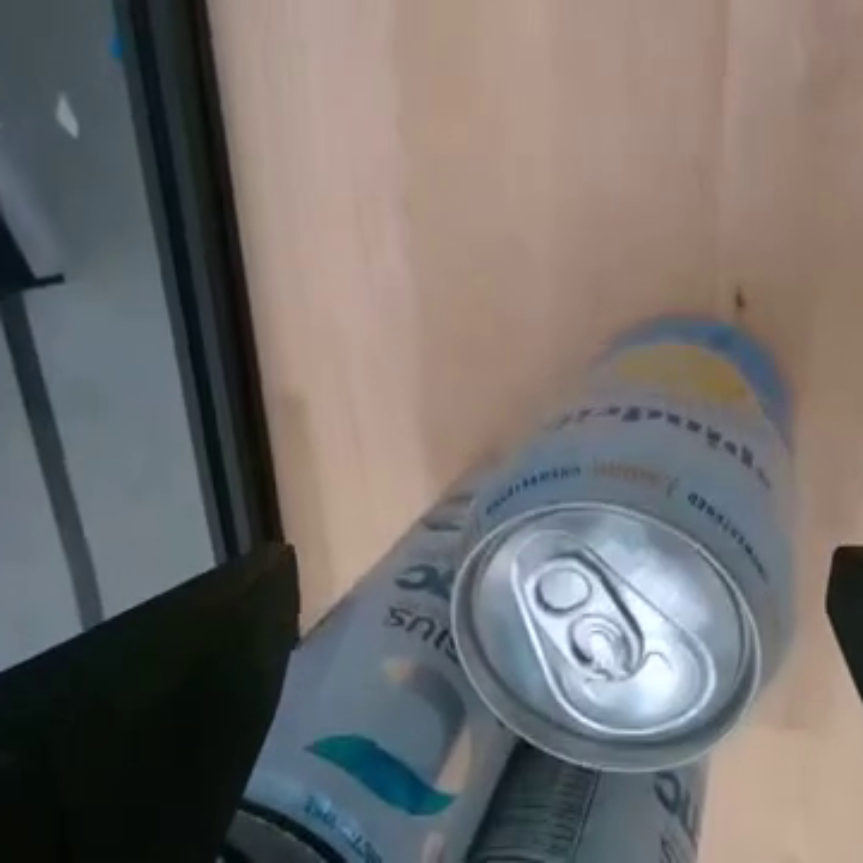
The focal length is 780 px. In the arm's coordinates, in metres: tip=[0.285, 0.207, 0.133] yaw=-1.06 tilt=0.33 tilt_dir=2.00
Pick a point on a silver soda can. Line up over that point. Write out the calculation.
Silver soda can: pixel (626, 590)
Spot straight below the gripper: (611, 523)
Offset right in the picture ≈ 0.003 m
Offset up in the picture ≈ -0.011 m
Picture right, in the arm's axes = (cos(yaw), sin(yaw)) = (cos(-1.06), sin(-1.06)) = (0.489, -0.872)
Picture up, in the arm's axes = (-sin(yaw), cos(yaw)) = (0.872, 0.489)
Move = offset right * picture right + offset up * picture up = 0.003 * (0.489, -0.872) + (-0.011) * (0.872, 0.489) = (-0.008, -0.008) m
New position = tip + move = (0.285, 0.207) + (-0.008, -0.008) = (0.277, 0.199) m
Distance to move = sqrt((-0.008)^2 + (-0.008)^2) = 0.011 m
Lined up before the move (within 0.02 m)? 0.011 < 0.02, so yes
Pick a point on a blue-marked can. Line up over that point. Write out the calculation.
Blue-marked can: pixel (387, 751)
Spot straight below the gripper: (611, 523)
Offset right in the picture ≈ -0.037 m
Offset up in the picture ≈ -0.045 m
Picture right, in the arm's axes = (cos(yaw), sin(yaw)) = (cos(-1.06), sin(-1.06)) = (0.489, -0.872)
Picture up, in the arm's axes = (-sin(yaw), cos(yaw)) = (0.872, 0.489)
Move = offset right * picture right + offset up * picture up = -0.037 * (0.489, -0.872) + (-0.045) * (0.872, 0.489) = (-0.057, 0.010) m
New position = tip + move = (0.285, 0.207) + (-0.057, 0.010) = (0.228, 0.217) m
Distance to move = sqrt((-0.057)^2 + 0.010^2) = 0.058 m
Lined up before the move (within 0.02 m)? 0.058 >= 0.02, so no
